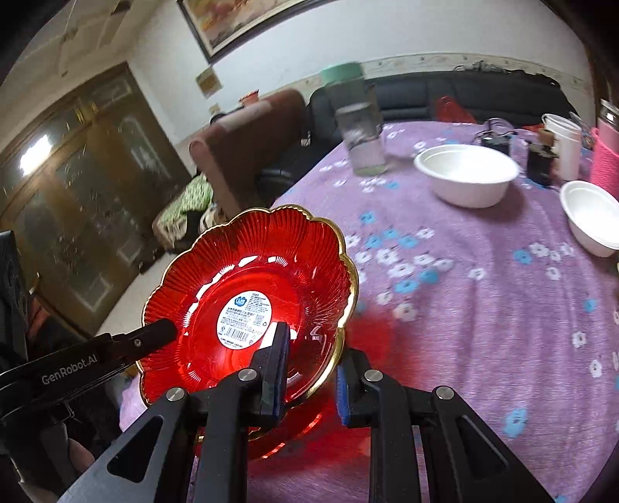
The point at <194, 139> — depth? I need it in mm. Around 1037 millimeters.
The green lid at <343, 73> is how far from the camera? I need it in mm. That's 271 millimeters.
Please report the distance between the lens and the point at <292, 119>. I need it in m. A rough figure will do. Maybe 1.46 meters.
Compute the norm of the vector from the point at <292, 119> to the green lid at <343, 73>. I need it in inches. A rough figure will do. About 56 inches, straight-line.
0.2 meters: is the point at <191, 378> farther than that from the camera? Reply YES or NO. NO
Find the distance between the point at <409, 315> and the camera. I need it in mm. Around 197 millimeters.
